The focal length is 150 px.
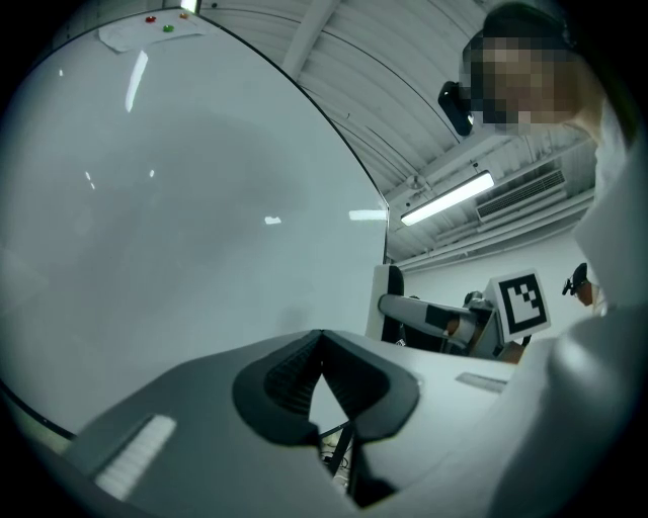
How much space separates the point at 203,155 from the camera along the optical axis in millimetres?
154

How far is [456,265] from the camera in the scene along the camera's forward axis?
2.019 m

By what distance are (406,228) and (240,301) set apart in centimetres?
251.9

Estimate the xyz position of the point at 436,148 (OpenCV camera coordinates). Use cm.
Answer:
(109.2, -106.6, 108.9)

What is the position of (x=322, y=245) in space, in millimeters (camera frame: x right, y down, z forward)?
(-3, -26, 314)

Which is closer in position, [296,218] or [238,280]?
[238,280]

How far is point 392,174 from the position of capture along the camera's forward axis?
153.6 centimetres

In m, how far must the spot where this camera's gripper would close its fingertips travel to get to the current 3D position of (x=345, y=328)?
0.273

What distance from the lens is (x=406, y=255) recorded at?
2771 millimetres

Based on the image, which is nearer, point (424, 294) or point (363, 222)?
point (363, 222)

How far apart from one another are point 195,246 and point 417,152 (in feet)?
6.031

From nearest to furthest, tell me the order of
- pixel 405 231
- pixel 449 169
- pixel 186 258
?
pixel 186 258 → pixel 449 169 → pixel 405 231

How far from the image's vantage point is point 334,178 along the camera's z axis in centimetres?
36.4

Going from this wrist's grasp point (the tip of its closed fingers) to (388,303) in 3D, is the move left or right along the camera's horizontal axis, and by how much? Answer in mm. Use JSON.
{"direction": "right", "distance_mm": 63}

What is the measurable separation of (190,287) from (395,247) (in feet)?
9.813

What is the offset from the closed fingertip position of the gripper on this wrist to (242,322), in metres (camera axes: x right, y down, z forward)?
(-0.121, 0.036, 0.079)

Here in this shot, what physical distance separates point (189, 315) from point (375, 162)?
189.1cm

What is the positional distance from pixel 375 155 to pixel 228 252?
5.797ft

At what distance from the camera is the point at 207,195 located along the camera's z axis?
0.537 ft

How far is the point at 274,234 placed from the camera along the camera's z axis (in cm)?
23.6

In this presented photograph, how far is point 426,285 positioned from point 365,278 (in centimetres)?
258.9

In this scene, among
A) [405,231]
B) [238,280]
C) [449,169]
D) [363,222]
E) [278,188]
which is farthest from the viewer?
[405,231]

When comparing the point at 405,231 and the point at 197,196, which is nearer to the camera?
the point at 197,196

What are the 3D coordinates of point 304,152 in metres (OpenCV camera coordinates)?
(-0.043, -0.232, 0.294)

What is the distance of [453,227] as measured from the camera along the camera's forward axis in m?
1.849

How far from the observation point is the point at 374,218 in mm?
510

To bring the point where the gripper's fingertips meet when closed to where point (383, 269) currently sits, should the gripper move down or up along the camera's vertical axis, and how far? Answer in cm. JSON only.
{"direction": "up", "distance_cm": 3.8}
